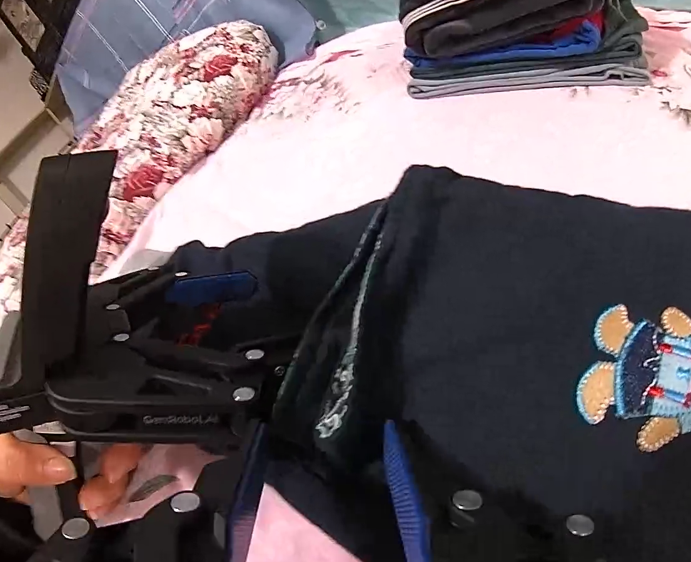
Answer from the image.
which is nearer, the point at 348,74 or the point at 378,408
point at 378,408
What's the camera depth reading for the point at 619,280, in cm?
11.3
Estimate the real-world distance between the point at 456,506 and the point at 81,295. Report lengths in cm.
13.1
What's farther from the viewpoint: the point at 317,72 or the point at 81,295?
point at 317,72
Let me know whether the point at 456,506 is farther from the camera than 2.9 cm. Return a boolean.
true
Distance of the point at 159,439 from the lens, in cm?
11.6
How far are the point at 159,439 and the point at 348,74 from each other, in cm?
58.1
